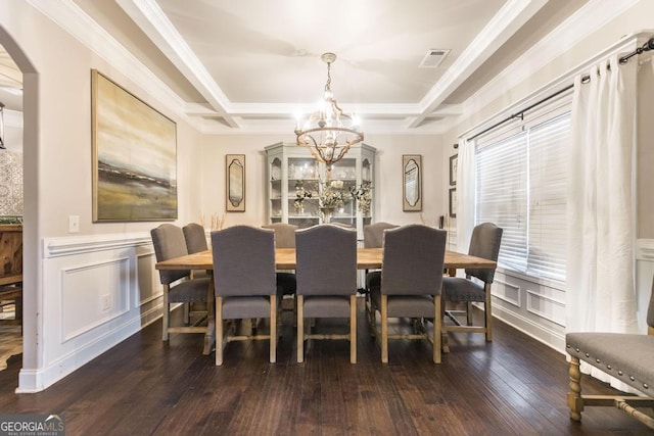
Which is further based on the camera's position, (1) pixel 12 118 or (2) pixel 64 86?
(1) pixel 12 118

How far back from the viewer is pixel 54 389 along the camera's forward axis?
190 cm

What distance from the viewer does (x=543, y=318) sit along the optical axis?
2.62 meters

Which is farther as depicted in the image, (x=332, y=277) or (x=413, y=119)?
(x=413, y=119)

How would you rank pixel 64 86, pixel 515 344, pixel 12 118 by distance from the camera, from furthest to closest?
pixel 12 118 > pixel 515 344 > pixel 64 86

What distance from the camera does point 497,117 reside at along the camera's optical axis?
3.20 m

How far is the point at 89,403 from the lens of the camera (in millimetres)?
1754

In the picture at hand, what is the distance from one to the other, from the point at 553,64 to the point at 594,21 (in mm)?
417

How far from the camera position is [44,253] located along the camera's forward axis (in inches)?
75.2

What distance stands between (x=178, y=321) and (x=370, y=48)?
3.27m

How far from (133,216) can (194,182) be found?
1.55 meters

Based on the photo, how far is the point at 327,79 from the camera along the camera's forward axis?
3.25m

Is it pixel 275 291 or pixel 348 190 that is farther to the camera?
pixel 348 190

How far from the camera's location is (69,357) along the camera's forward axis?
2111 millimetres

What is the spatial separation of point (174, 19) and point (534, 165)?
3.28 metres

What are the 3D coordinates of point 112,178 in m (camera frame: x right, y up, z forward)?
(-1.81, 0.34, 2.57)

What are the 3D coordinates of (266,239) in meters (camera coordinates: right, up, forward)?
(-0.44, -0.15, 2.19)

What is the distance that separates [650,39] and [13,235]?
4.71 metres

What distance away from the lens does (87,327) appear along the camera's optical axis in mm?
2273

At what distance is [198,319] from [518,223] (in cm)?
342

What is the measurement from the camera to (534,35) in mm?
2457

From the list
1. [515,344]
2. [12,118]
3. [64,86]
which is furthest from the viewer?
[12,118]

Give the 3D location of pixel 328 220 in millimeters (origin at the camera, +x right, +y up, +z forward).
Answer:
(16, -21, 3178)
